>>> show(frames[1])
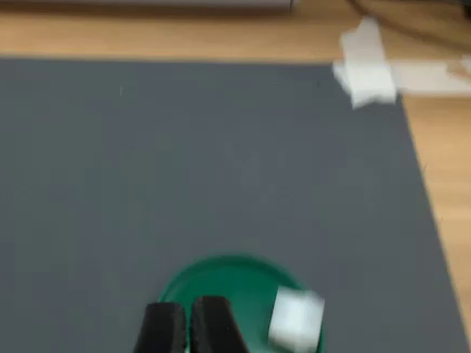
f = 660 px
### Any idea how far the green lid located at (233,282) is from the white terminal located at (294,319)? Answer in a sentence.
The segment joining the green lid located at (233,282) and the white terminal located at (294,319) has a length of 0.037m.

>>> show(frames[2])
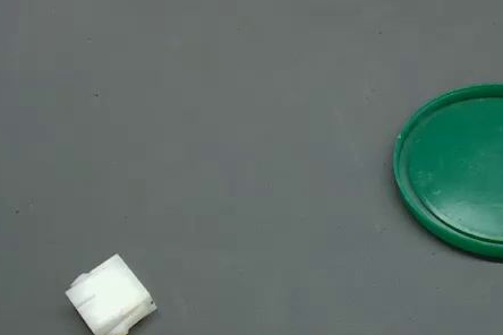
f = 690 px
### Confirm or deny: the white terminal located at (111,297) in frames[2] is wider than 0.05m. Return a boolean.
False

